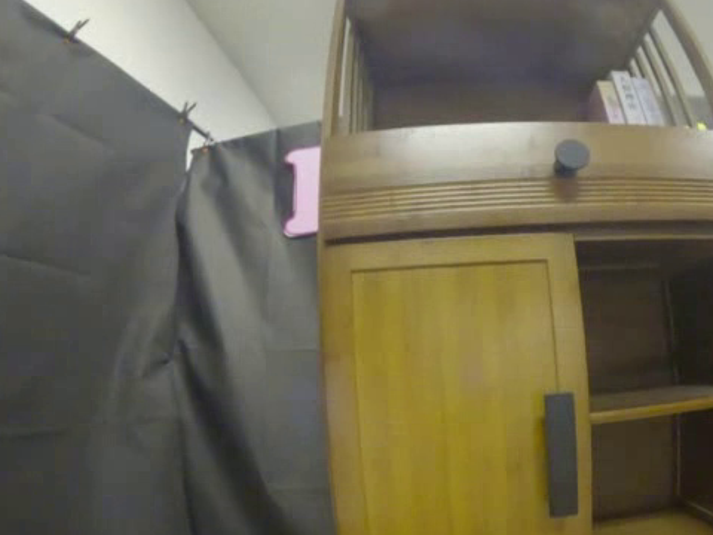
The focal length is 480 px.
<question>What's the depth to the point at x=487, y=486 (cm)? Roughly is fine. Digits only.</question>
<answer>39</answer>
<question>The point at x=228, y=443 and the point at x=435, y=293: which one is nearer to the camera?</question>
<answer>point at x=435, y=293</answer>
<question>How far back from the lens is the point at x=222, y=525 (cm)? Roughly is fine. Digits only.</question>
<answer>110</answer>
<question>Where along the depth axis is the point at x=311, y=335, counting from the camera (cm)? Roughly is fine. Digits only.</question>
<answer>123</answer>
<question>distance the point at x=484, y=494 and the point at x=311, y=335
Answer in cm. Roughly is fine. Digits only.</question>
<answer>88</answer>
